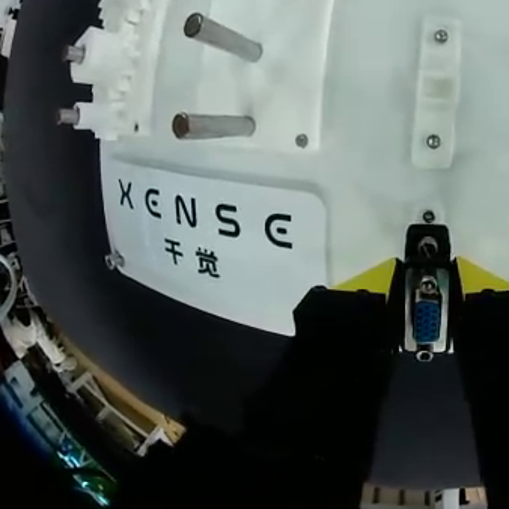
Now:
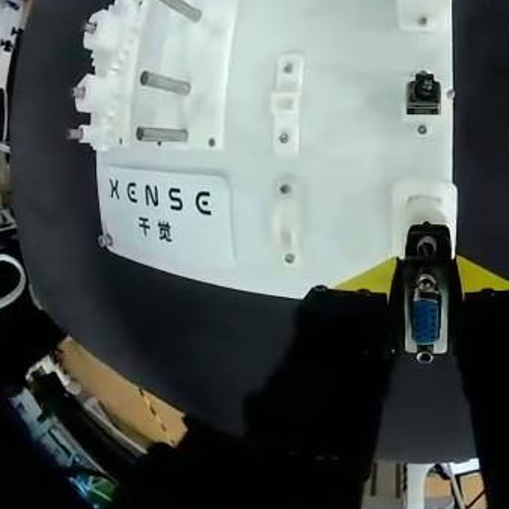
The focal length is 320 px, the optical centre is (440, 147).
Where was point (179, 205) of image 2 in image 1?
[235, 230]
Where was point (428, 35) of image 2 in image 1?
out of view
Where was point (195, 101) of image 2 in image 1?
[270, 73]
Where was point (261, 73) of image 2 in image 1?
[387, 40]
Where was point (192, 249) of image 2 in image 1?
[252, 290]
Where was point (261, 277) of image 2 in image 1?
hidden
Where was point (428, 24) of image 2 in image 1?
out of view
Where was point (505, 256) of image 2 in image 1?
out of view
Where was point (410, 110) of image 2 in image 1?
out of view
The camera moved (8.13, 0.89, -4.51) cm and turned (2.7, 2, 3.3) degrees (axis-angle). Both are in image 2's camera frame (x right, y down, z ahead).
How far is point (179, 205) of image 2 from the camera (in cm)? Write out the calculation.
Same point in image 1: (235, 230)
Lens distortion: too large to triangulate
Estimated depth ≈ 15.9 cm
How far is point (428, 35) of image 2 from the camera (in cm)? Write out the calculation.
Same point in image 1: out of view, so can't triangulate
Estimated depth ≈ 17.6 cm
